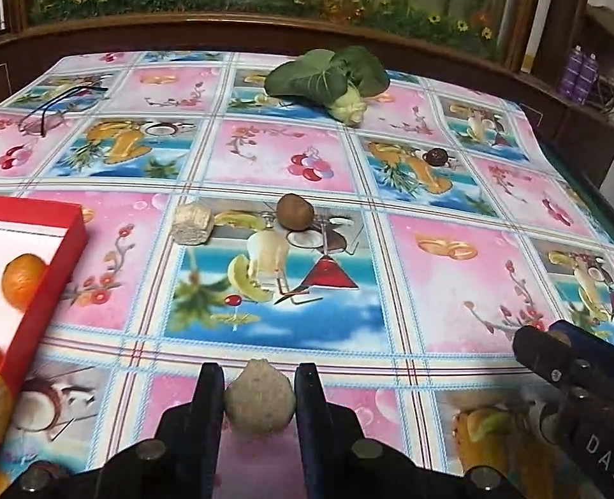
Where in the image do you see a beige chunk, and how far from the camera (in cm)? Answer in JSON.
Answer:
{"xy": [193, 224], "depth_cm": 23.4}

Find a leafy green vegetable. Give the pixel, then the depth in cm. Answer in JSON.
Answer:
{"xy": [336, 81], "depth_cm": 40.9}

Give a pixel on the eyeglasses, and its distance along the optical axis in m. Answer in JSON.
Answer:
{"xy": [58, 103], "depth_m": 0.392}

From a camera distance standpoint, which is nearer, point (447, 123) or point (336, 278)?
point (336, 278)

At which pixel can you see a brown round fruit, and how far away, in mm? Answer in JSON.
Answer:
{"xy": [295, 211], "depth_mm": 257}

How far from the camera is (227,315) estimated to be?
0.208 metres

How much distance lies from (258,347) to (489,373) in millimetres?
135

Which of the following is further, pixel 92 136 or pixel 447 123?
pixel 447 123

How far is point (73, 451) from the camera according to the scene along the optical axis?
13.3 cm

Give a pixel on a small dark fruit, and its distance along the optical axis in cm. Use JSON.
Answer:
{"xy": [438, 157], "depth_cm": 38.6}

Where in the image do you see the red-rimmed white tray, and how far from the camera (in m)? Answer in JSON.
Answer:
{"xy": [58, 276], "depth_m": 0.188}

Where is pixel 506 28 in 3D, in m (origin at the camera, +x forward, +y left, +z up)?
(1.161, -0.765, 0.820)

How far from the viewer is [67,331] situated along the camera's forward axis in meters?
0.179

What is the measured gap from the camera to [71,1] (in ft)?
3.188

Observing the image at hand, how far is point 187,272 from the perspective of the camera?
22.7cm

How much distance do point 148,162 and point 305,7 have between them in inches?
43.01

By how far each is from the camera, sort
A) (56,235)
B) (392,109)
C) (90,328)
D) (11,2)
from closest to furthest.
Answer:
1. (90,328)
2. (56,235)
3. (392,109)
4. (11,2)

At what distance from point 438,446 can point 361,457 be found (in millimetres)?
119

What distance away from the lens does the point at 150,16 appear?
3.307 feet

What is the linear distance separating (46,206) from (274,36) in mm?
1099

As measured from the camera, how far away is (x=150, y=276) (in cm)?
21.9

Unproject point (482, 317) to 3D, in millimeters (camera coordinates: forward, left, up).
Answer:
(240, -118, -43)

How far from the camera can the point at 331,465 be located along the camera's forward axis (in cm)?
7.7
